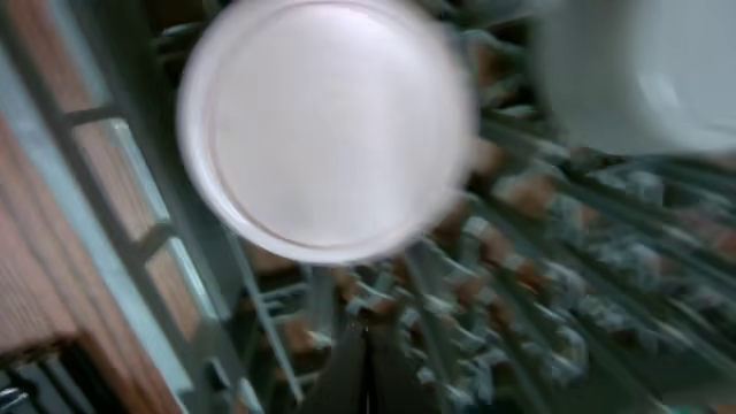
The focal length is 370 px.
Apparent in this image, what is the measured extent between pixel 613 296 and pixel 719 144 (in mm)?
101

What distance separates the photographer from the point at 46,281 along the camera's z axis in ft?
0.761

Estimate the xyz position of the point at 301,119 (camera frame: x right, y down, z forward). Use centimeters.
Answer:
(-2.2, -2.9, 12.1)

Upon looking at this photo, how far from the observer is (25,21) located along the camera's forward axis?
184 mm

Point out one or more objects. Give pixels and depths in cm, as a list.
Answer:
- upturned bowl [328, 127]: 12.3 cm
- rack lattice [552, 286]: 25.3 cm

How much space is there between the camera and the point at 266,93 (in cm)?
11.7

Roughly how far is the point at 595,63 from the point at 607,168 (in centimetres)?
10.5

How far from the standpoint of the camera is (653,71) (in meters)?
0.128

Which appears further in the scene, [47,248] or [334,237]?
[47,248]

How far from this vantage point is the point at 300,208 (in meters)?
0.131

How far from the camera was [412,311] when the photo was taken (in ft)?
0.817

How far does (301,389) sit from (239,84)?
219 millimetres

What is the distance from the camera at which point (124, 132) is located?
0.471ft

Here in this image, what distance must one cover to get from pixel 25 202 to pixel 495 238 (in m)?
0.283

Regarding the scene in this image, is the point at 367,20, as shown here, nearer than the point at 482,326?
Yes

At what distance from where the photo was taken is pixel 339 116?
123 millimetres

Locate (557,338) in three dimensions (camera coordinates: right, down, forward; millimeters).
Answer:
(96, 66, 189)

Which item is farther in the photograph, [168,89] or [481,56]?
[481,56]
